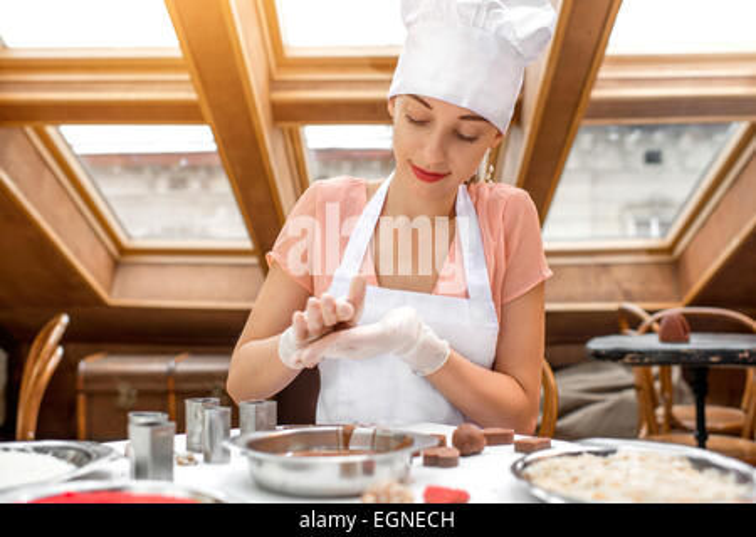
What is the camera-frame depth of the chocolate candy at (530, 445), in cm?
99.5
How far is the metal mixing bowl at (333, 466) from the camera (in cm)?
75.1
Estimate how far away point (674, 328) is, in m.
2.758
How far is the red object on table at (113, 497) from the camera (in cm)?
69.4
